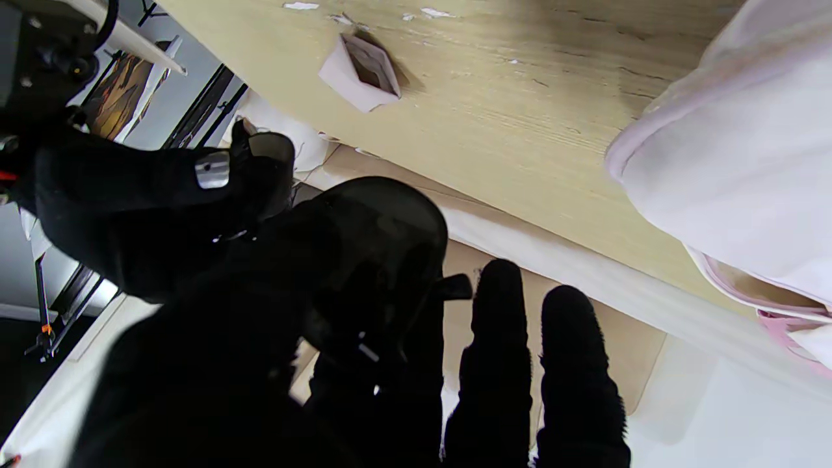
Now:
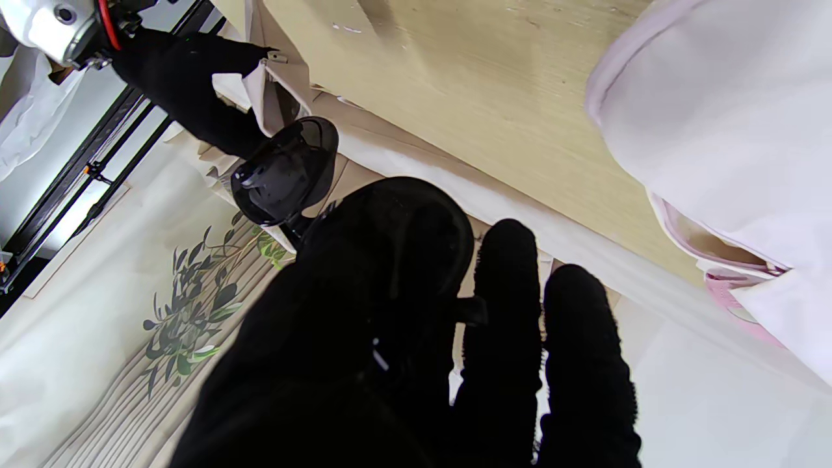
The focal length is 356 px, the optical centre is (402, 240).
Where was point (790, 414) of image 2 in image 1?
out of view
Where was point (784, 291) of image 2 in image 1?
out of view
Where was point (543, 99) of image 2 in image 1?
[559, 147]
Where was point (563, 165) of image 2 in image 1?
[586, 205]
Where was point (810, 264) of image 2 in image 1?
out of view
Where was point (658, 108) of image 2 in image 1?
[682, 177]
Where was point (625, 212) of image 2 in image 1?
[659, 248]
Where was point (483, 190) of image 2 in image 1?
[506, 229]
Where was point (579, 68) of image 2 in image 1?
[593, 120]
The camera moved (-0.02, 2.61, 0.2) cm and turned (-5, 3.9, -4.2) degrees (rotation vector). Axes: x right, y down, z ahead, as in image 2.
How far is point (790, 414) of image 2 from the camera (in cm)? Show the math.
Same point in image 1: out of view, so can't triangulate
Depth by eye ≈ 36.2 cm
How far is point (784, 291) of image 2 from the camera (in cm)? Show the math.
Same point in image 1: out of view, so can't triangulate
Depth by eye ≈ 24.8 cm
